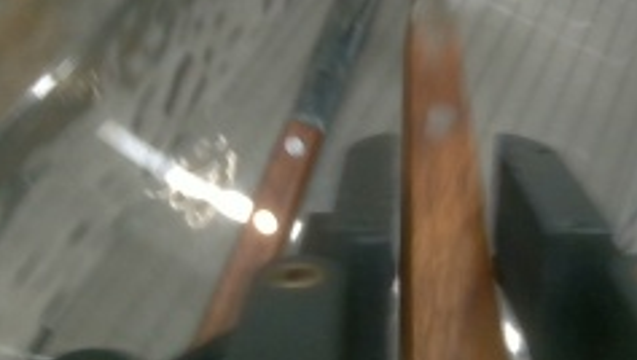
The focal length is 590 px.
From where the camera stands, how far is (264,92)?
215 millimetres

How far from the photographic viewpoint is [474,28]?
22.6 centimetres

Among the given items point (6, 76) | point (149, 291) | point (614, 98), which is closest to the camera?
point (6, 76)

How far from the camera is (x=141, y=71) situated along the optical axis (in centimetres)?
21.9

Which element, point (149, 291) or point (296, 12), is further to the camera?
point (296, 12)

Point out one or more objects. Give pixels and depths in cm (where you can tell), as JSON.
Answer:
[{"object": "wooden handle", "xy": [444, 264]}, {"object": "wooden-handled knife", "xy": [288, 165], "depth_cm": 20.3}]

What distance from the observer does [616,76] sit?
0.715 ft

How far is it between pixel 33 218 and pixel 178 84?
64 mm

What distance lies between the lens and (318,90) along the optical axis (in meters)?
0.215

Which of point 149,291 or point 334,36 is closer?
point 149,291

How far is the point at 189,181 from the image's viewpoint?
204 mm

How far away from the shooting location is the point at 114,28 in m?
0.201

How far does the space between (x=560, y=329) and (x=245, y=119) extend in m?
0.160

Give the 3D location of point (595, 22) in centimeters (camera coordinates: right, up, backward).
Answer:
(11.5, 6.5, -22.7)

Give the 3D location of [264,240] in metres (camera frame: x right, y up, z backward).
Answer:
(-0.016, -0.019, -0.194)

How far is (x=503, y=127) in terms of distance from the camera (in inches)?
8.29

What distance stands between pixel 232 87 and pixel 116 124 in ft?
0.135

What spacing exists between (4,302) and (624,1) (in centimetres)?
25.4
